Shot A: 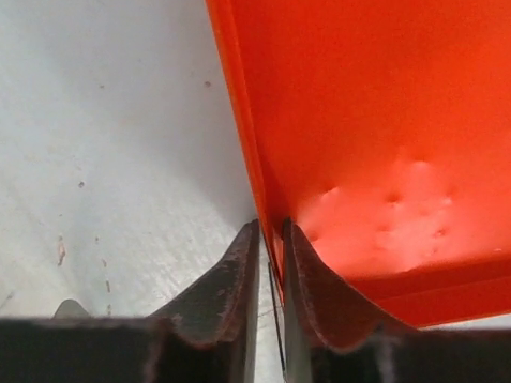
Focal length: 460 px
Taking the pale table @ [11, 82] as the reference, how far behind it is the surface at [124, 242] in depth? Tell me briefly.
About 2.9 centimetres.

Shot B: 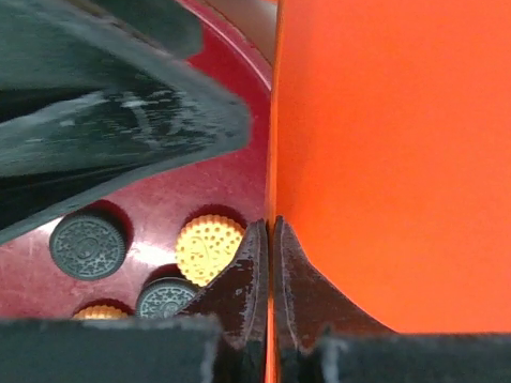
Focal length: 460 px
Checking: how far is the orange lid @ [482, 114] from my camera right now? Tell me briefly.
About 17.8 centimetres.

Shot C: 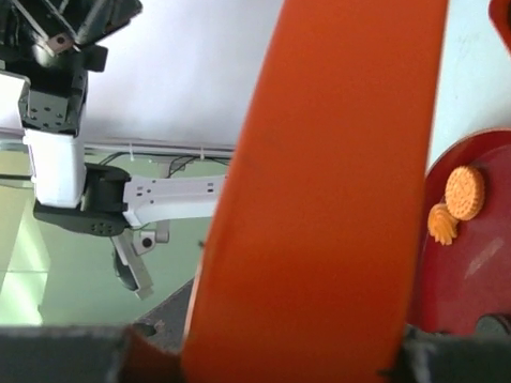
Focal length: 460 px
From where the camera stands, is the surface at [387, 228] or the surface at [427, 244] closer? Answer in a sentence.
The surface at [387, 228] is the nearer one.

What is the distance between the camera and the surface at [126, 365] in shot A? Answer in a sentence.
The camera is 3.3 centimetres from the surface at [126, 365] in shot A.

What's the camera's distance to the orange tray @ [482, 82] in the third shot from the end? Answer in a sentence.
Its depth is about 12.9 centimetres.

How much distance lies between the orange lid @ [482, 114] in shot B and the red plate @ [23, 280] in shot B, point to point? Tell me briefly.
~28.6 centimetres

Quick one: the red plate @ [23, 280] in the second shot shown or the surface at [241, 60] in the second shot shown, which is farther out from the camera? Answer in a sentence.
The red plate @ [23, 280] in the second shot shown is the more distant one.

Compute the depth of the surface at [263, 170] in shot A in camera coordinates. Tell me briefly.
Looks like 14.0 centimetres.

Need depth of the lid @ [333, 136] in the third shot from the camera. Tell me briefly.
6.5 centimetres from the camera.

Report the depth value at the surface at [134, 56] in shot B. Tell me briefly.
Roughly 9.1 centimetres.

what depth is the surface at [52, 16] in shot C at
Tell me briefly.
Maybe 33.6 centimetres.

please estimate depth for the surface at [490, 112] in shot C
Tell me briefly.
39.1 centimetres or so.

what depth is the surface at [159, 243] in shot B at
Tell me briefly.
Approximately 29.9 centimetres.

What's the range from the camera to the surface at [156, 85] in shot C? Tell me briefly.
About 92.7 centimetres from the camera.

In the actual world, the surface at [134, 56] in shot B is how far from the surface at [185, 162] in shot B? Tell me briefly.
Best guess: 3.1 centimetres.

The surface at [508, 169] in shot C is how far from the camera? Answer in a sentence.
I'd say 35.9 centimetres.

